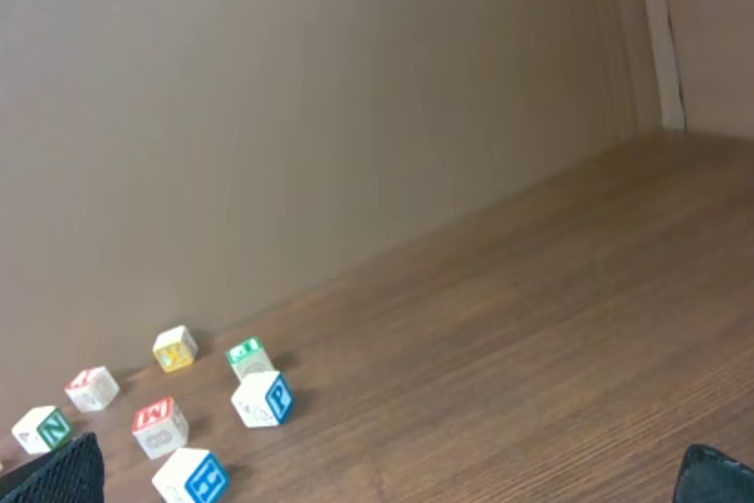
* **lateral and vertical fingertip move to the pale wooden football-marked cube at (189,481):** left by 131 mm, down by 223 mm
* **range to the pale wooden football-marked cube at (189,481):** 384 mm
